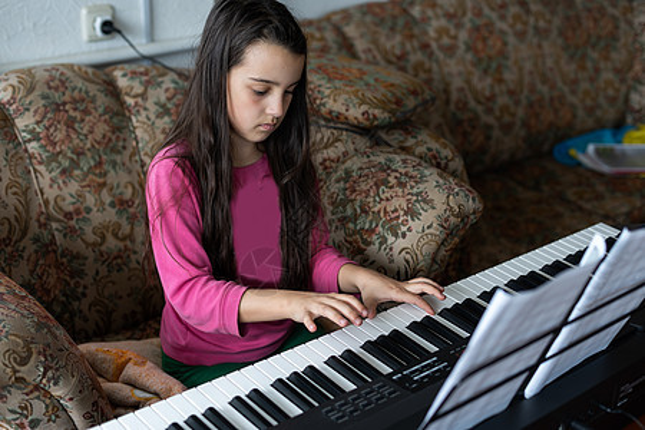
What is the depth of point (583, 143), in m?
3.014
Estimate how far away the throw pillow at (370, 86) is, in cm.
202.0
